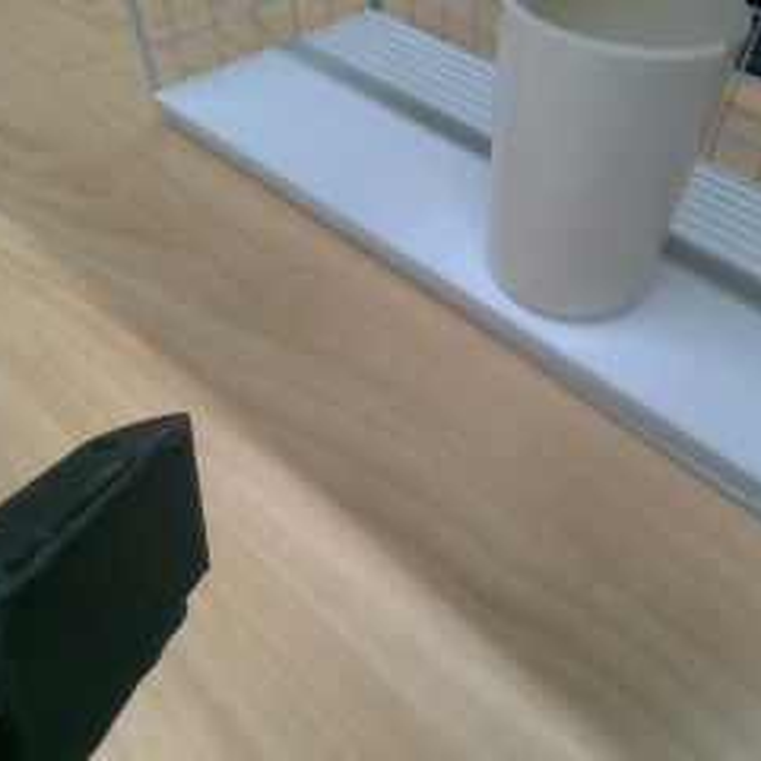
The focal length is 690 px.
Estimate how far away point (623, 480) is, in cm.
23.5
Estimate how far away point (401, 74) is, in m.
0.36
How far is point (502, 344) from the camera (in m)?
0.27
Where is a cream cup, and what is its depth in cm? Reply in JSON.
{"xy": [610, 144], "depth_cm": 19.5}
